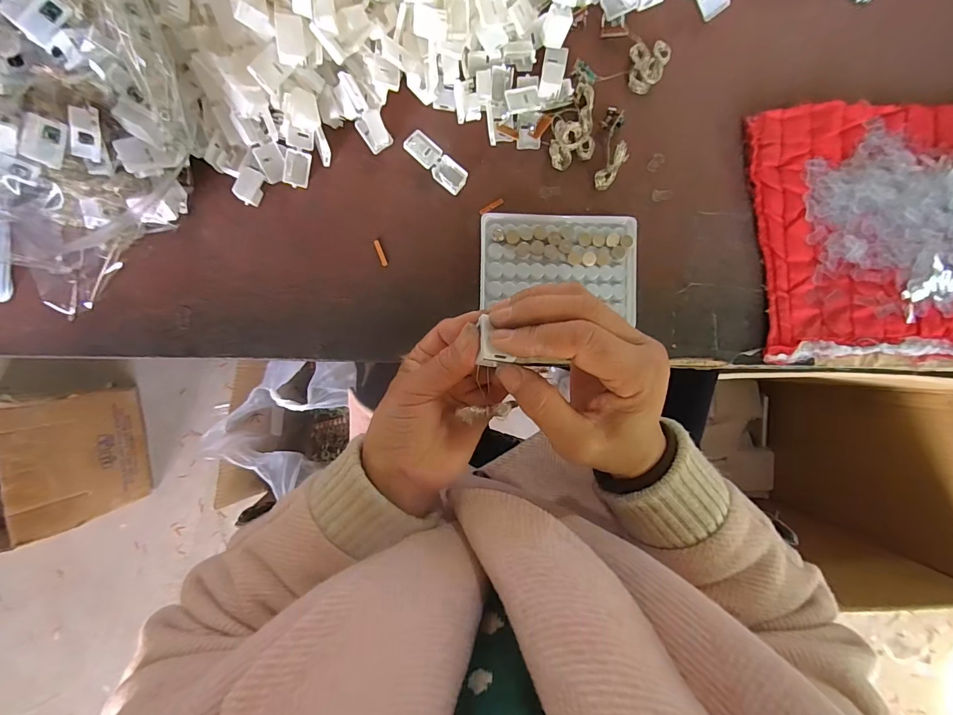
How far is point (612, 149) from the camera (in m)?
0.332
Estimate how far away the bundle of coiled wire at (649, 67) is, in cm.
34.5
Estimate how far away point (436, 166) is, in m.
0.332
